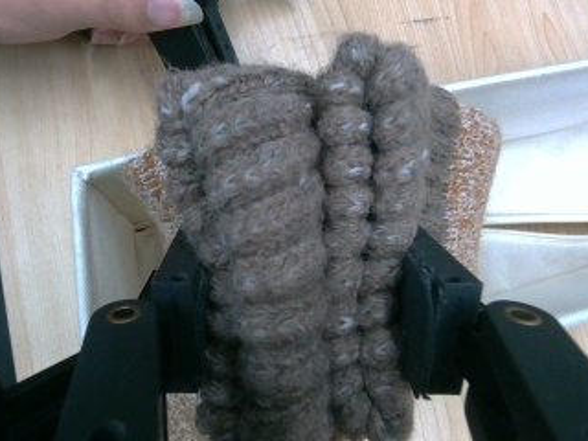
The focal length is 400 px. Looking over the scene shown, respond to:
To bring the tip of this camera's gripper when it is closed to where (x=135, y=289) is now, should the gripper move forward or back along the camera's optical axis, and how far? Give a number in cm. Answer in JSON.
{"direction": "forward", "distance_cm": 9.9}

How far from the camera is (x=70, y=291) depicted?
0.222 metres

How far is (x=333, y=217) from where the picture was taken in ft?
0.270

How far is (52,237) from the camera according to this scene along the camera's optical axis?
0.226 m

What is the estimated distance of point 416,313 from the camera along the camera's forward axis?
81 mm

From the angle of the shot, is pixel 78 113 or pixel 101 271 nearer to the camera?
pixel 101 271

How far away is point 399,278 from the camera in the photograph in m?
0.086

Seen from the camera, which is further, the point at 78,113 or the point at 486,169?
the point at 78,113

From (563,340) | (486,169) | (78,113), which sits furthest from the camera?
(78,113)

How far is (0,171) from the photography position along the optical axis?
229mm

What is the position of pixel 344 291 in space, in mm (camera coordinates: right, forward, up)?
(10, 82, -14)

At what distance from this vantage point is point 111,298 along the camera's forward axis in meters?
0.162

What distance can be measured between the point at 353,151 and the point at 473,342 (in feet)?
0.137

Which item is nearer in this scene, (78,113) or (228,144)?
(228,144)

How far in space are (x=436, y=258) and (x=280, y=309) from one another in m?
0.033

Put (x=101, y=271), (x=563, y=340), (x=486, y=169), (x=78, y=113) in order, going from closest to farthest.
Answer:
1. (x=563, y=340)
2. (x=486, y=169)
3. (x=101, y=271)
4. (x=78, y=113)

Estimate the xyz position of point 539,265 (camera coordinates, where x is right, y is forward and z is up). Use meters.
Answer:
(0.154, 0.263, -0.028)

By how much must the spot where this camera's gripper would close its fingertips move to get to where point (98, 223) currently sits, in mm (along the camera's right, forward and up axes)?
(-79, 43, 5)

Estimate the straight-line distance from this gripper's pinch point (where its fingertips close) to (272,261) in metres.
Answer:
0.038

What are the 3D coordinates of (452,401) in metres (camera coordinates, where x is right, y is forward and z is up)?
(0.097, 0.252, -0.111)

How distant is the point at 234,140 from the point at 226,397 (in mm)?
52

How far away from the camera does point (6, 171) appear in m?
0.229

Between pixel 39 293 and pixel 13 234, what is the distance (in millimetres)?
39

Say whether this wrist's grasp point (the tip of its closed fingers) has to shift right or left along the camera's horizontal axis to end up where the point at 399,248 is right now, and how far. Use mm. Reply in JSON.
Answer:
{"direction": "right", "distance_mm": 22}

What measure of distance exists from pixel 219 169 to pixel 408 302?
0.152ft

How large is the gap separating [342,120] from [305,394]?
0.054 metres

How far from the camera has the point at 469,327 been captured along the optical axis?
0.076 meters
